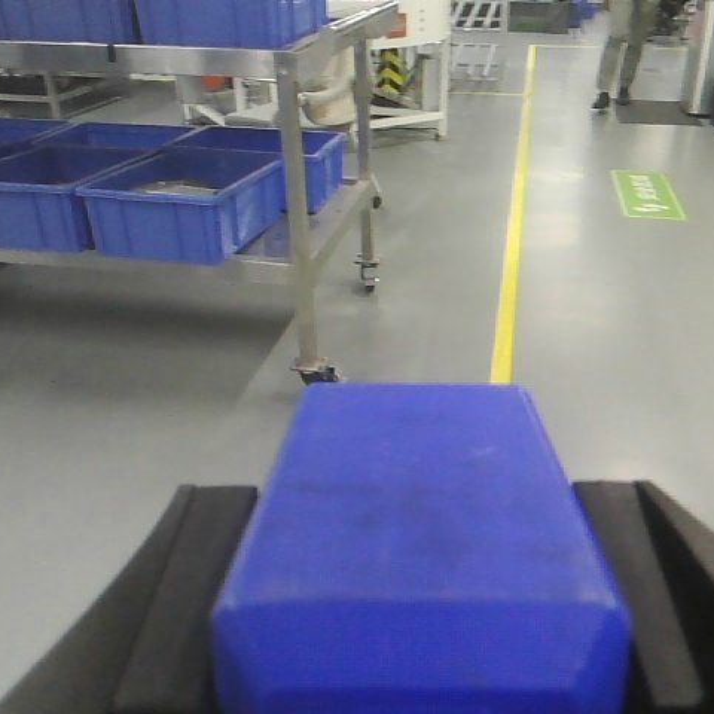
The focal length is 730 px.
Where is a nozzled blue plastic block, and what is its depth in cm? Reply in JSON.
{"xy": [49, 21], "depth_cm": 164.2}
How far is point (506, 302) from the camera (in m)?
2.458
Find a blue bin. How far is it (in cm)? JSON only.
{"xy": [155, 226], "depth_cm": 170.7}
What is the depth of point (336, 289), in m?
2.547
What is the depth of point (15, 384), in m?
2.009
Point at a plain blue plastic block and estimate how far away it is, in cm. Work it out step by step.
Location: (420, 568)
Opposite edges: (240, 548), (598, 548)
Span in the image = 598 - 240 = 358 px
Actual span ≈ 4.0 cm
Distance from the camera = focal length × actual span / span in the image = 730 × 4.0 / 358 = 8.2 cm
